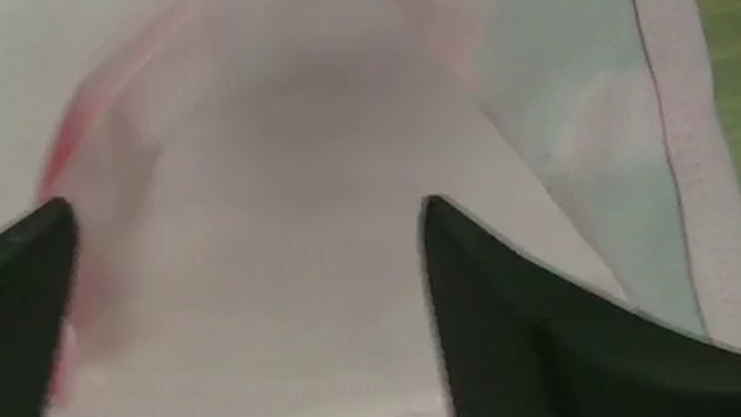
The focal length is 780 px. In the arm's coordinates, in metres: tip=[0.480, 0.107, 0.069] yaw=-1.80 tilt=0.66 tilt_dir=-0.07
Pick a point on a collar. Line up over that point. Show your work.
Collar: at (688, 26)
Where the gripper would land: (274, 145)
Gap right in the picture ≈ 0.098 m
Gap up in the picture ≈ 0.031 m
Picture right, in the arm's axes = (cos(yaw), sin(yaw)) = (cos(-1.80), sin(-1.80)) = (-0.227, -0.974)
Picture up, in the arm's axes = (-sin(yaw), cos(yaw)) = (0.974, -0.227)
Move = gap right × picture right + gap up × picture up = 0.098 × (-0.227, -0.974) + 0.031 × (0.974, -0.227) = (0.008, -0.102) m
New position = tip + move = (0.480, 0.107) + (0.008, -0.102) = (0.488, 0.005) m
Distance to move = √(0.008² + (-0.102)²) = 0.102 m
Lined up to begin with (within 0.02 m)? 0.102 ≥ 0.02, so no
